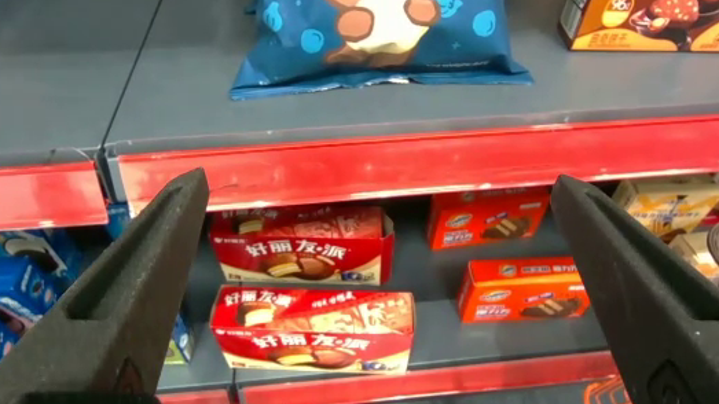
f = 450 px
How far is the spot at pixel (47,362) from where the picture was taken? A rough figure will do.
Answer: Roughly 6cm.
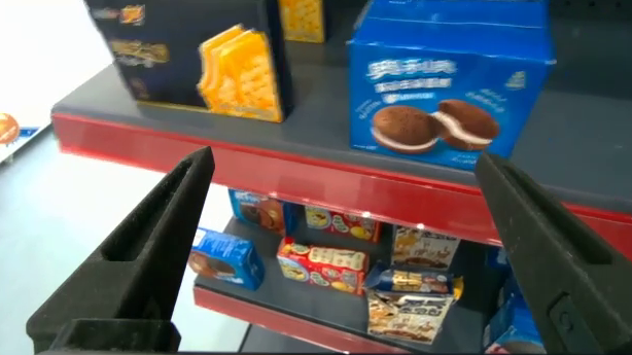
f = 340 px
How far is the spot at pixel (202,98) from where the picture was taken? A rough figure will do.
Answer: Roughly 31cm.
